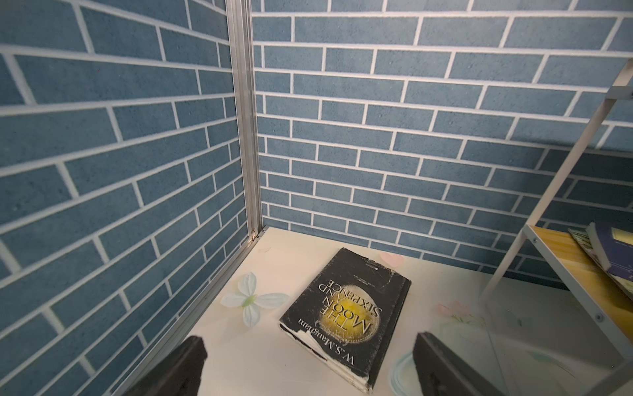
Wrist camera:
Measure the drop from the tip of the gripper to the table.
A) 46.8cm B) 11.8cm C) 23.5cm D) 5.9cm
C
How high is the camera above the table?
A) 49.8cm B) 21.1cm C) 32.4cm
C
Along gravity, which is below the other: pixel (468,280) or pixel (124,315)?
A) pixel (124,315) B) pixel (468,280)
B
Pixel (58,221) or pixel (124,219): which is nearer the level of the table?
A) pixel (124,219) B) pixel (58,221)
A
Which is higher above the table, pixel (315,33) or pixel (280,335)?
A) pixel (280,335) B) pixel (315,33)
B
